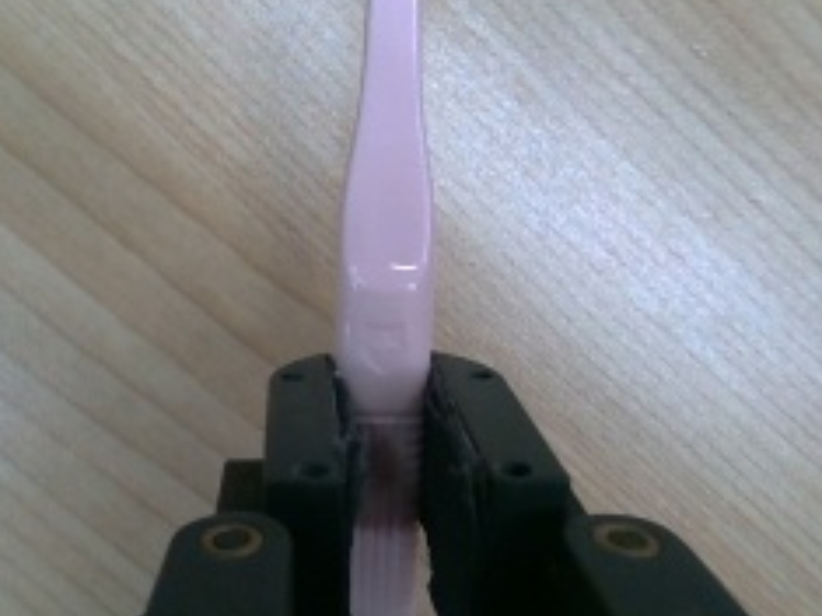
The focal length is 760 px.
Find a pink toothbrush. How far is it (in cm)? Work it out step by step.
Location: (383, 344)
Endpoints: (340, 373), (424, 375)
Apparent size = sqrt((424 - 340)^2 + (375 - 373)^2) = 84 px
Real size ≈ 1.0 cm
Depth = focal length * real size / apparent size = 760 * 1.0 / 84 = 9.0 cm
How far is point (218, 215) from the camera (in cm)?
13.0
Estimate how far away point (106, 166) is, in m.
0.13
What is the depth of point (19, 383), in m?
0.14
